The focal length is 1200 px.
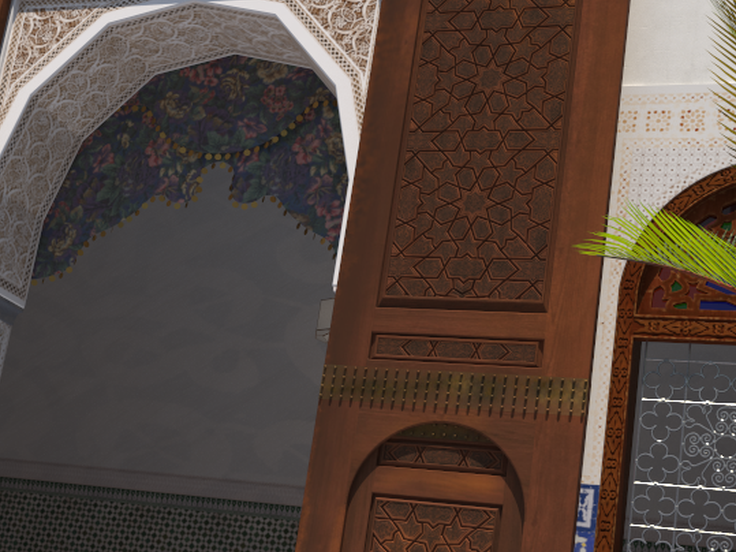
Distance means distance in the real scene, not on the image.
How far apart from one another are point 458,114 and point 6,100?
4.18 feet

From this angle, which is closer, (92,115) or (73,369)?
(92,115)

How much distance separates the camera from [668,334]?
2450mm

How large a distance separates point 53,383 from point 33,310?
410 millimetres

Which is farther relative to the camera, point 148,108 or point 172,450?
point 172,450

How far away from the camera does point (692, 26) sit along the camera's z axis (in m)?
2.68

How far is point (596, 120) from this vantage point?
8.51ft

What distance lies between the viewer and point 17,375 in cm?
572

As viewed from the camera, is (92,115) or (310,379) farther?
(310,379)

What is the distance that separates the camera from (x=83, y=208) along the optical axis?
133 inches

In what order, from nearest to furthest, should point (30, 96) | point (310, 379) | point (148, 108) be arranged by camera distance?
point (30, 96) < point (148, 108) < point (310, 379)

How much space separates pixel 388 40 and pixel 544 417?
38.7 inches

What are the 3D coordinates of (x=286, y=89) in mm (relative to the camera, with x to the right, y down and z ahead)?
(-222, -499, 3289)

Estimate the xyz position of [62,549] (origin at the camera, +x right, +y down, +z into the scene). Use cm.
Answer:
(-139, 124, 532)

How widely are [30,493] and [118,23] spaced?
116 inches

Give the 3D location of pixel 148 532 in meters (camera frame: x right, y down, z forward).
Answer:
(-0.98, 1.13, 5.22)

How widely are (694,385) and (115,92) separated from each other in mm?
2563

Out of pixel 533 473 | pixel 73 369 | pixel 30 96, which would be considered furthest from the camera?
pixel 73 369

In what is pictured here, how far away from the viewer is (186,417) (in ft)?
17.6

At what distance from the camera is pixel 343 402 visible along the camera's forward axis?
100 inches

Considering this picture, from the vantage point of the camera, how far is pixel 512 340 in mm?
2482

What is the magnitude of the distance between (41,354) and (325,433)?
3511 mm

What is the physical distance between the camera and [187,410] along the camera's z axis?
5.37 metres
